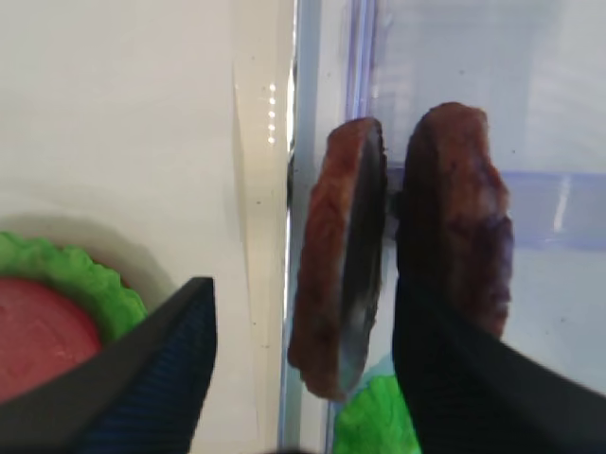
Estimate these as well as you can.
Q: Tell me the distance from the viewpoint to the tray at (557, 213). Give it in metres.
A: Roughly 0.205 m from the viewpoint.
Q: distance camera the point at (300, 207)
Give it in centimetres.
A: Depth: 20.8 cm.
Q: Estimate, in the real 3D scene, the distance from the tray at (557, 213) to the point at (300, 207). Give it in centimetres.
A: Around 11.3 cm, point to point.
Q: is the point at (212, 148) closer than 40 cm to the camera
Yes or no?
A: yes
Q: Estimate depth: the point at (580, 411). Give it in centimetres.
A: Depth: 6.1 cm.
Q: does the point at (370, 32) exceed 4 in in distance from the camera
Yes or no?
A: yes
